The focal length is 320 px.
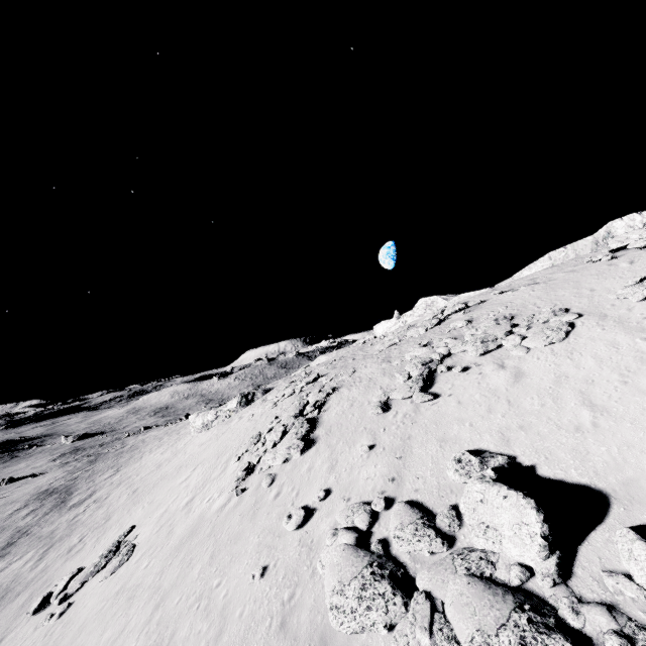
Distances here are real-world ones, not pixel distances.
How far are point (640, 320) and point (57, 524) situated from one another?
42960 mm

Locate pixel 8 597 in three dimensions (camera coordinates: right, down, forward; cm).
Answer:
(-1900, 1656, 1952)

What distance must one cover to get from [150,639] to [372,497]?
8839 mm

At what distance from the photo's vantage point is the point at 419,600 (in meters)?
7.56

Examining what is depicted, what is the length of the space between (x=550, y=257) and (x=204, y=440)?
36360 mm

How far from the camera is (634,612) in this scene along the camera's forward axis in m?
5.99

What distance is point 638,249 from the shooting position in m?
17.6

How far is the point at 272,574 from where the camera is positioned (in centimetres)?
1062

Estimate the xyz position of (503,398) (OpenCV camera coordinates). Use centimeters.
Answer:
(706, 295, 1266)

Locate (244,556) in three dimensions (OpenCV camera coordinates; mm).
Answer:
(-2910, 8693, 12016)

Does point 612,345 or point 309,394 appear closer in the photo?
point 612,345

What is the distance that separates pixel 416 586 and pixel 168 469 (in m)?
27.9

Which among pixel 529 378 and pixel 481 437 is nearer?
pixel 481 437

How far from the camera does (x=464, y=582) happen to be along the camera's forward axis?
7.40m

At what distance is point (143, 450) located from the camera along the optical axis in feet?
153

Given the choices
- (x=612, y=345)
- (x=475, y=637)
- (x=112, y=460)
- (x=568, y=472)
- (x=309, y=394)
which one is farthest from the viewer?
(x=112, y=460)

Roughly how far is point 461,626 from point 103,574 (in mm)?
18321

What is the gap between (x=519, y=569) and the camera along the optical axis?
7242mm

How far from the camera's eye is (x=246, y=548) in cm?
1234

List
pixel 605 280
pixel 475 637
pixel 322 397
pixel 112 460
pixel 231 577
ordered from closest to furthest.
1. pixel 475 637
2. pixel 231 577
3. pixel 605 280
4. pixel 322 397
5. pixel 112 460

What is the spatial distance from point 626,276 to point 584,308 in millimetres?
3036

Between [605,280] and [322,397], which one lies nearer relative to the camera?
[605,280]

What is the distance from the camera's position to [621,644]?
18.3ft
